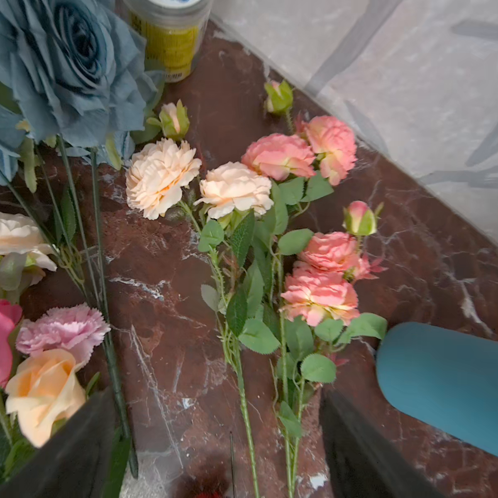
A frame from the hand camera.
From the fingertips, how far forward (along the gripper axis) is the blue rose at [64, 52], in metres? 0.11 m
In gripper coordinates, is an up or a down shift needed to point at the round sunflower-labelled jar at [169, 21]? up
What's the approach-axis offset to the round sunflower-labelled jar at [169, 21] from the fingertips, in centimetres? 22 cm
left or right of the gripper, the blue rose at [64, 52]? left
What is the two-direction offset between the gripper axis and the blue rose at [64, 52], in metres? left: 0.08 m, then up: 0.11 m
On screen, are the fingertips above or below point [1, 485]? above
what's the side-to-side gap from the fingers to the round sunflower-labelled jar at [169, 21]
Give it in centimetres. left: 4 cm
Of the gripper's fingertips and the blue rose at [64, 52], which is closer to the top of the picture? the blue rose at [64, 52]
